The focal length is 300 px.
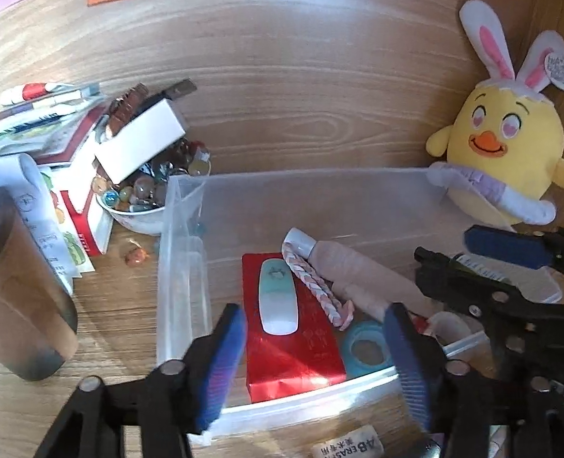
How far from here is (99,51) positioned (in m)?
0.199

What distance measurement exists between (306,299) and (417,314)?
0.277ft

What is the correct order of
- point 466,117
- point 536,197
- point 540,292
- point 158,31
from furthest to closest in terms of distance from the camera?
point 466,117
point 536,197
point 158,31
point 540,292

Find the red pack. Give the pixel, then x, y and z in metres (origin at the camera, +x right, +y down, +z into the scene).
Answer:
(289, 358), at (0.003, 0.071, 0.154)

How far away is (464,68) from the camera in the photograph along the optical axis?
11.27 inches

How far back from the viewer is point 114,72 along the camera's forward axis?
0.218m

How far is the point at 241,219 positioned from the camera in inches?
9.10

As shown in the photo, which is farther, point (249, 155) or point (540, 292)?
point (249, 155)

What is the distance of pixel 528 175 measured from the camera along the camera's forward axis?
0.223 m

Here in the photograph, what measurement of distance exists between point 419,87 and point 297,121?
0.513ft

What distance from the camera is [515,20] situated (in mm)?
230

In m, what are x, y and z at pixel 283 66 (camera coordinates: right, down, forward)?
(-0.002, -0.158, 0.260)

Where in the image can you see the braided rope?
[316, 282]

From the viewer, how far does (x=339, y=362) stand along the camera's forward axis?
0.154 meters

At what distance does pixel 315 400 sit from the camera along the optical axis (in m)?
0.100

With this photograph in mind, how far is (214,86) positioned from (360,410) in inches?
11.52

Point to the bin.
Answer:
(183, 261)

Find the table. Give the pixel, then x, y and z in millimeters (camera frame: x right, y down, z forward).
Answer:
[122, 290], at (-132, 49, 215)

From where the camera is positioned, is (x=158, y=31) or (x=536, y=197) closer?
(x=158, y=31)

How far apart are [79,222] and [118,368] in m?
0.113

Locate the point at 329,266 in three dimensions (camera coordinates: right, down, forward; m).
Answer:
(0.037, 0.029, 0.227)
